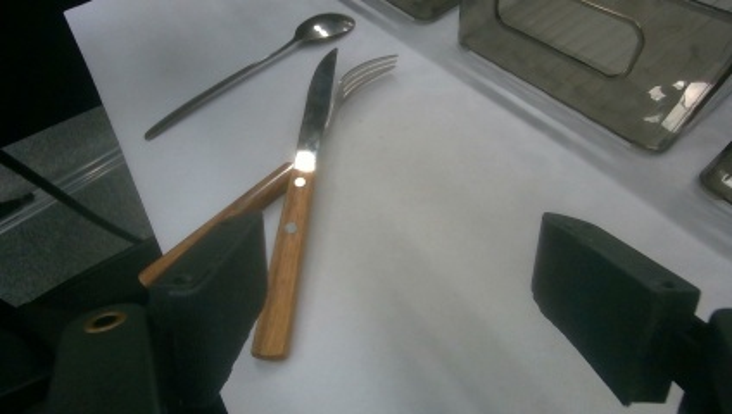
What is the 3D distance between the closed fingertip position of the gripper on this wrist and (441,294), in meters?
0.075

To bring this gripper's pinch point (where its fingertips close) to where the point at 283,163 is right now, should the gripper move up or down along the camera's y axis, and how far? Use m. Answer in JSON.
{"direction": "up", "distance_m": 0.036}

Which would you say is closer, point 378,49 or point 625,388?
point 625,388

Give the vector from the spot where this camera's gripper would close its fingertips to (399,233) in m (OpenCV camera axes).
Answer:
(0.009, 0.005, 0.083)

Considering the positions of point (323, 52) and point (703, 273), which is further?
point (323, 52)

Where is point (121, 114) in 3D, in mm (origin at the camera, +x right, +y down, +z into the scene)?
(-184, -71, 282)

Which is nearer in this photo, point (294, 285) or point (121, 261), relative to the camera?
point (294, 285)

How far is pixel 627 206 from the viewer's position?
185mm

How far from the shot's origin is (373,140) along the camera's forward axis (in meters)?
0.232

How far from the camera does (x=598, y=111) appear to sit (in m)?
0.206

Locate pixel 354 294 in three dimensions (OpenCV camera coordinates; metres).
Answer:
(-0.005, 0.041, 0.181)

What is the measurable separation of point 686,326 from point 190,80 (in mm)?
320

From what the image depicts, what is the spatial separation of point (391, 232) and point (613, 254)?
0.416 ft

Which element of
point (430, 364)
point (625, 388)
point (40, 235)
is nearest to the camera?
point (625, 388)

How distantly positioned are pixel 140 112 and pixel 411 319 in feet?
0.823

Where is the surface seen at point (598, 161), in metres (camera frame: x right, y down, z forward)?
(0.126, -0.026, 0.202)

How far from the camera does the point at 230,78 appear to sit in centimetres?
28.2

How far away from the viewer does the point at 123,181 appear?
1.180 m

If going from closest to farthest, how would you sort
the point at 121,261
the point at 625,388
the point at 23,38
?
the point at 625,388 → the point at 121,261 → the point at 23,38

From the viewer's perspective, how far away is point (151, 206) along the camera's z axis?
23.0 cm

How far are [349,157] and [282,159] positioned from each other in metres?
0.043

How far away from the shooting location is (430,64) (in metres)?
0.262

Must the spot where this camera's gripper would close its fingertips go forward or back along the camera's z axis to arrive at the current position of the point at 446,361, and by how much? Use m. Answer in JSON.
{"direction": "forward", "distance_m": 0.047}

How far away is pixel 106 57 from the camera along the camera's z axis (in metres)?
0.324

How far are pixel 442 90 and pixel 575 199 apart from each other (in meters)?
0.108

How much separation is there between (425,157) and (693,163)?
137 mm

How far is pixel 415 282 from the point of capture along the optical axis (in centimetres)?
18.0
